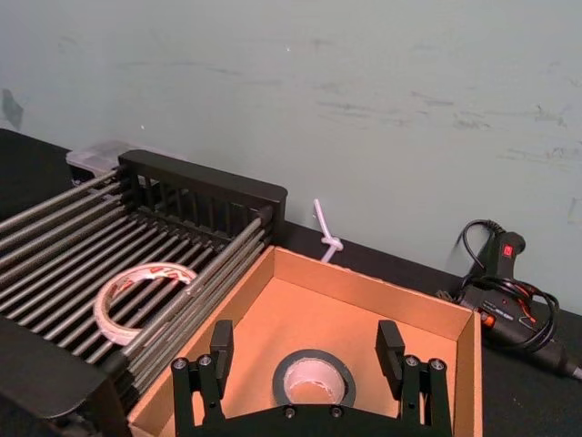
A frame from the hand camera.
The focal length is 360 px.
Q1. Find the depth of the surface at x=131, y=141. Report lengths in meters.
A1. 0.562 m or so.

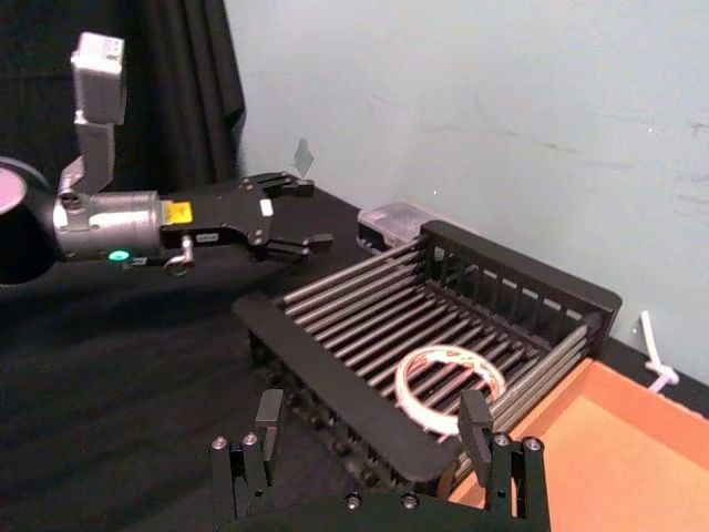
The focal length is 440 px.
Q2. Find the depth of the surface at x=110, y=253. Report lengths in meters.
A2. 0.366 m or so.

